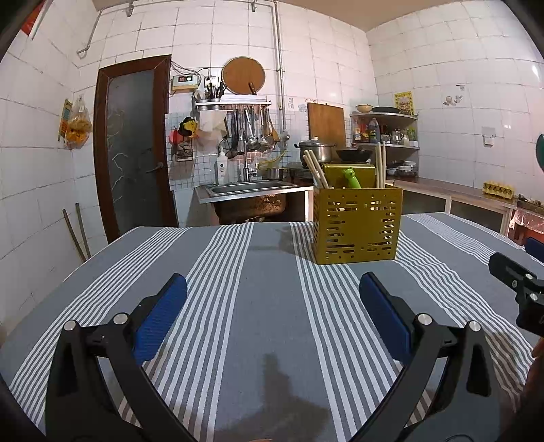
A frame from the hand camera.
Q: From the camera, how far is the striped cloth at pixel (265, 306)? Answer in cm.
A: 24.6 centimetres
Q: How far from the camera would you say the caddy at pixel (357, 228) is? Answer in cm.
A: 32.6 centimetres
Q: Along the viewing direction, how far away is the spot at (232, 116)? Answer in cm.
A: 144.8 centimetres
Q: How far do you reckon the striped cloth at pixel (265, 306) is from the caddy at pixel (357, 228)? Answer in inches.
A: 7.6 inches
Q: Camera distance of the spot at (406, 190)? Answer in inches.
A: 57.3 inches
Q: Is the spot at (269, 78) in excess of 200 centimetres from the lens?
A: No
